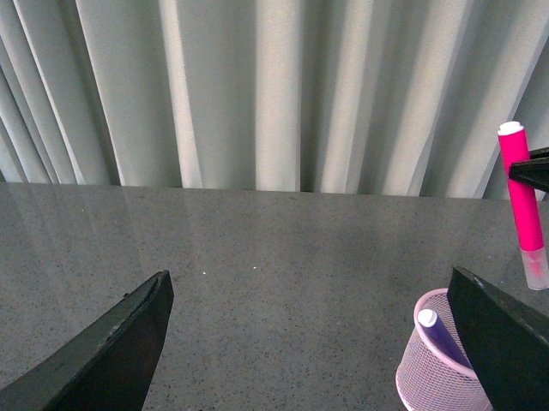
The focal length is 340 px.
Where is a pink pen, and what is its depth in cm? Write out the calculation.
Position in the image: (511, 134)
Edges: (509, 121), (540, 289)
Span in the image = sqrt((540 - 509)**2 + (289 - 121)**2) = 171 px
Physical span ~ 14.1 cm
Distance = focal length * physical span / span in the image = 340 * 14.1 / 171 = 28.0 cm
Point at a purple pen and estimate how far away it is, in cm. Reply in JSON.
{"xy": [435, 330], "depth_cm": 26.6}
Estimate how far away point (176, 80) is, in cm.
55.8
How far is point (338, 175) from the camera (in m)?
0.658
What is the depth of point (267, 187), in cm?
67.9
